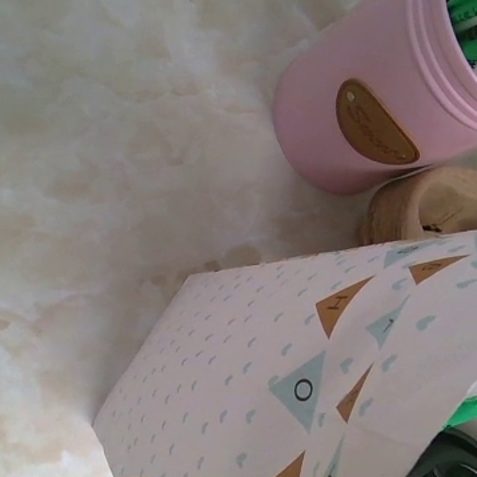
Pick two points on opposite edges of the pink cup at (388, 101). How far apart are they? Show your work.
Actual span ≈ 9.9 cm
Edges: (327, 32), (440, 161)
Apparent span = √((440 - 327)² + (161 - 32)²) = 171 px
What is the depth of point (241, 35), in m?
0.349
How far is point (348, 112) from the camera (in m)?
0.287
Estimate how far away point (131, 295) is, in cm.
31.9
